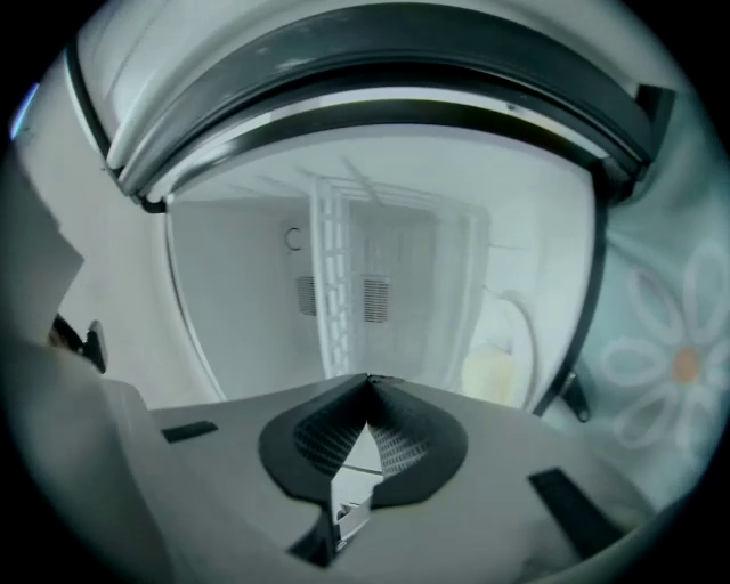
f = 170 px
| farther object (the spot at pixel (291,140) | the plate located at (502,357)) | the plate located at (502,357) |
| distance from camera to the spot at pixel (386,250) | 29 cm |
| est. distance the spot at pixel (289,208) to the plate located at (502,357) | 36 cm |
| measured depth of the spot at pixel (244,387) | 24 cm |
